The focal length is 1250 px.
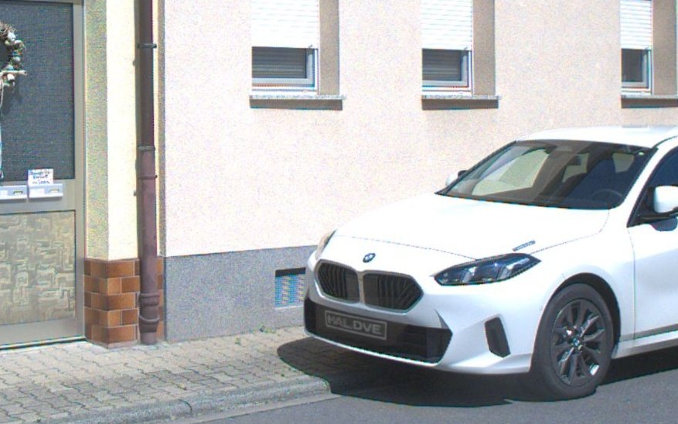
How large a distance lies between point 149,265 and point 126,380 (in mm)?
742

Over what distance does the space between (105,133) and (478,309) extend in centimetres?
289

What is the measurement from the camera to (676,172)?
866 centimetres

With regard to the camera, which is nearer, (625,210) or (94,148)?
(625,210)

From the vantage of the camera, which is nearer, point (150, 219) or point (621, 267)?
point (621, 267)

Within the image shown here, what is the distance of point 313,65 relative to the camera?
31.6 ft

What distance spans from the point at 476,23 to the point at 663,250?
3545 mm

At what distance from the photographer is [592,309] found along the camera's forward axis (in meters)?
7.38

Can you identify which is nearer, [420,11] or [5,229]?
[5,229]

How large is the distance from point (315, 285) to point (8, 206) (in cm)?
209

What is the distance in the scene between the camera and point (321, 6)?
31.6 ft

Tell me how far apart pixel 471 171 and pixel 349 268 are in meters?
1.80

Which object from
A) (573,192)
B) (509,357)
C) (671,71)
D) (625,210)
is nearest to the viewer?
(509,357)

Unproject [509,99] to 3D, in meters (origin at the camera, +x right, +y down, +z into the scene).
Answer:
(1.42, -0.90, 10.68)

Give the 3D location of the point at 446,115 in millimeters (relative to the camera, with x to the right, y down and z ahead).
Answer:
(863, -742, 10225)

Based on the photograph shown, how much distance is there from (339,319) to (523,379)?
1109mm

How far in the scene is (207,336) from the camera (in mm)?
8689

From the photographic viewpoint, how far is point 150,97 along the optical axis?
8322 mm

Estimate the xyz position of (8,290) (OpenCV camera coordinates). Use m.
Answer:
(-2.18, 0.50, 8.13)

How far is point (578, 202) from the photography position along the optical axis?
309 inches

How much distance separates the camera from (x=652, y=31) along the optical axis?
1238 cm

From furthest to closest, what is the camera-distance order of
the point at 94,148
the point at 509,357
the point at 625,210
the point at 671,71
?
1. the point at 671,71
2. the point at 94,148
3. the point at 625,210
4. the point at 509,357

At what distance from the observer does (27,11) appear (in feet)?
27.6
